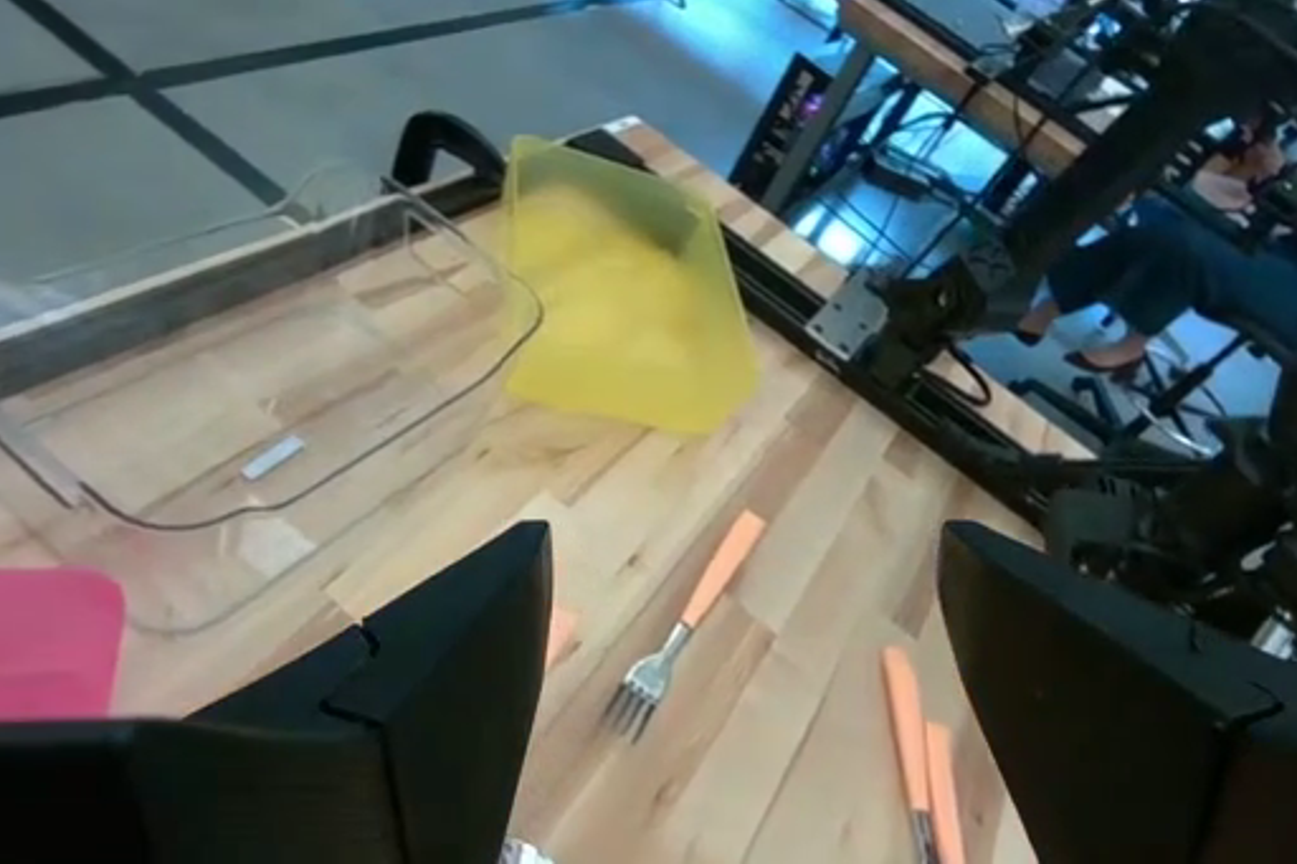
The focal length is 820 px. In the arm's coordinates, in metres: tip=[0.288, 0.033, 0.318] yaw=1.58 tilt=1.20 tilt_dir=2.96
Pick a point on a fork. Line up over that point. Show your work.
Fork: pixel (644, 687)
Spot straight below the gripper: below the image
Offset right in the image ~ 0.121 m
Offset up in the image ~ 0.161 m
Image right, in the arm's axes = (cos(yaw), sin(yaw)) = (cos(1.58), sin(1.58)) = (-0.009, 1.000)
Image up, in the arm's axes = (-sin(yaw), cos(yaw)) = (-1.000, -0.009)
Move = offset right * image right + offset up * image up = 0.121 * (-0.009, 1.000) + 0.161 * (-1.000, -0.009) = (-0.162, 0.120) m
New position = tip + move = (0.288, 0.033) + (-0.162, 0.120) = (0.126, 0.153) m
Length of the move = sqrt((-0.162)**2 + 0.120**2) = 0.202 m
Lined up before the move (within 0.02 m)? 0.202 >= 0.02, so no
